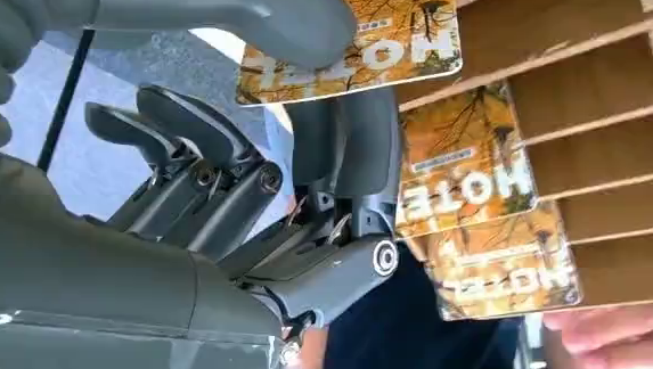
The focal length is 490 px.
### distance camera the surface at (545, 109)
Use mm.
about 117 millimetres

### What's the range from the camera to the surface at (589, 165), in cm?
about 12.4 centimetres

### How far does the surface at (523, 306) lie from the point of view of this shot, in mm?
about 149 millimetres

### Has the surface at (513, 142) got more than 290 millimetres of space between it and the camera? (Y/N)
N

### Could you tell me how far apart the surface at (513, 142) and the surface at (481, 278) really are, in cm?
about 5.0 centimetres

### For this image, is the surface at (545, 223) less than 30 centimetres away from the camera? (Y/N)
Y

